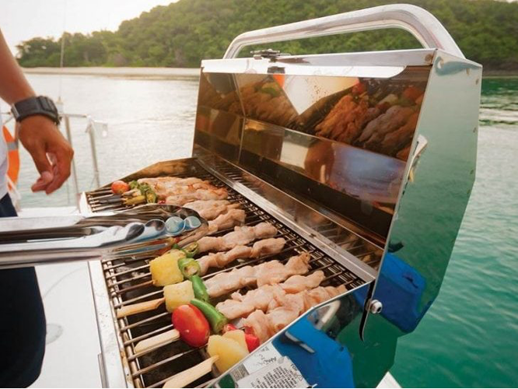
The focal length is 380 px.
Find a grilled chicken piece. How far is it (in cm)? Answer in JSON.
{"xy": [267, 295], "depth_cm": 44.5}
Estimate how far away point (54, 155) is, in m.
0.490
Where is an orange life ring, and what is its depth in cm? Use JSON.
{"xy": [12, 156], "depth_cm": 130.4}
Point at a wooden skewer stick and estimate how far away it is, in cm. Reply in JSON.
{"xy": [139, 308], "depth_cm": 42.0}
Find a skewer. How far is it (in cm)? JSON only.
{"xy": [175, 334], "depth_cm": 39.2}
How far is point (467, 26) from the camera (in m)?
0.858
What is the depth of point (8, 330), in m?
0.455
